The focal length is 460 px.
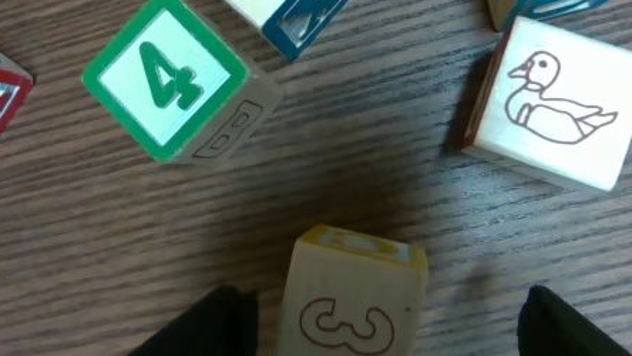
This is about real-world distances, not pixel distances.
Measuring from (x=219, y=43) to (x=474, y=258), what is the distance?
85mm

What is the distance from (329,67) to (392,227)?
0.048m

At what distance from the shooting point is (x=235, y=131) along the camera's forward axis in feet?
0.406

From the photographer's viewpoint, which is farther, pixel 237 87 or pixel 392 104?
pixel 392 104

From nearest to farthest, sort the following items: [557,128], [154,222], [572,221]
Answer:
[557,128] → [572,221] → [154,222]

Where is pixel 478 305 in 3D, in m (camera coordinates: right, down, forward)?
(0.044, 0.035, 0.124)

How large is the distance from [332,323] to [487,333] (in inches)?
2.01

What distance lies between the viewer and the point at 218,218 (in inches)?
5.44

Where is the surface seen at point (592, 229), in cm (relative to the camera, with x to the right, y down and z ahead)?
(7.5, 1.4, 11.7)

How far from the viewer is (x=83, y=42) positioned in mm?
146

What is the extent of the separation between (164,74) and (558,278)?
11.2 cm

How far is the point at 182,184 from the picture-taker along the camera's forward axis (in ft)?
0.460

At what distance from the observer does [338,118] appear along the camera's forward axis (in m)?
0.131

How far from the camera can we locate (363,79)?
0.129m

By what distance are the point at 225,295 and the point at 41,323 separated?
3.57 inches

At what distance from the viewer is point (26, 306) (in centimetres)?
15.0

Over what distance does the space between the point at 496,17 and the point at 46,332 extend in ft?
0.519

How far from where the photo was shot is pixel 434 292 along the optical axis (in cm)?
12.6

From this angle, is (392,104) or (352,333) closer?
(352,333)

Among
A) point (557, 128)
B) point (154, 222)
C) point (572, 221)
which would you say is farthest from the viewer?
point (154, 222)

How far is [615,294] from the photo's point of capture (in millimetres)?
116

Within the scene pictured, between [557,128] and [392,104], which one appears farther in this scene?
[392,104]

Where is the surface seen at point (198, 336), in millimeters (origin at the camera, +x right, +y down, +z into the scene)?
(-17, 24, 74)
